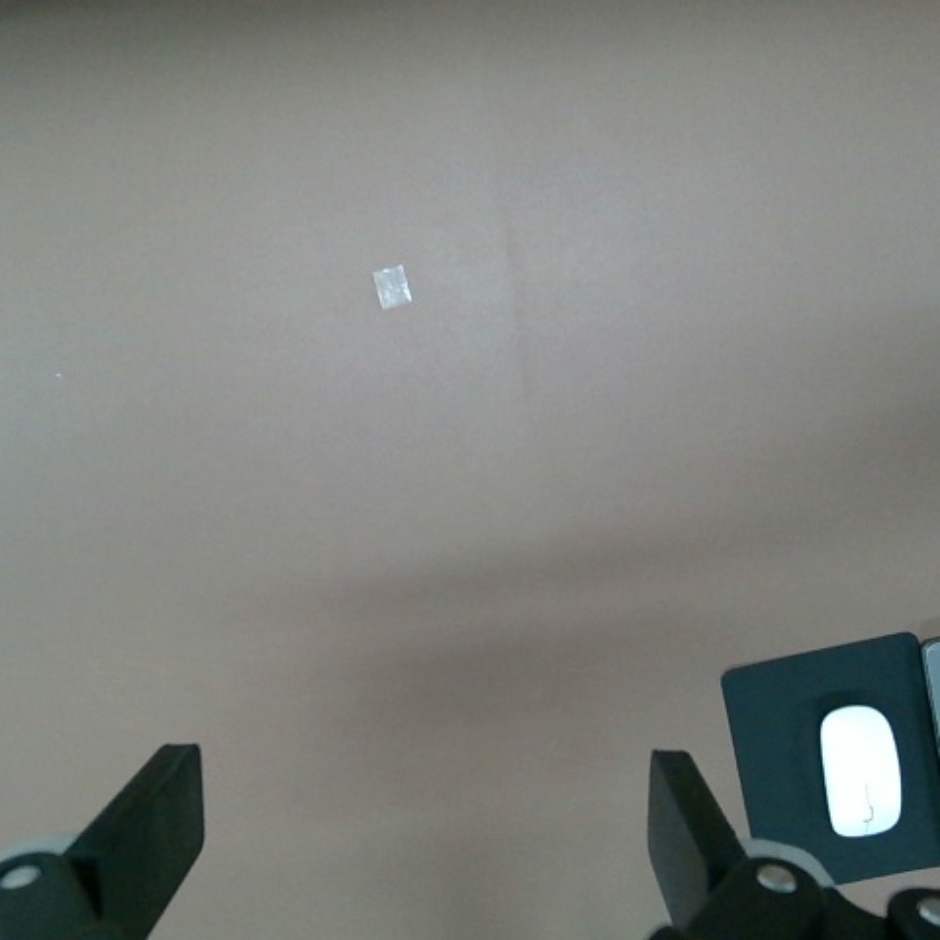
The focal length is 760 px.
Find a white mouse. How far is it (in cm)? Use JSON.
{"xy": [858, 745], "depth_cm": 61.7}
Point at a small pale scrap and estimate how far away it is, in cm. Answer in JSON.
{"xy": [394, 288], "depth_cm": 59.6}
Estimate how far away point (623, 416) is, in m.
0.60
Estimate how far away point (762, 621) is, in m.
0.62
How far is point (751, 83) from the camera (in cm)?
56.9
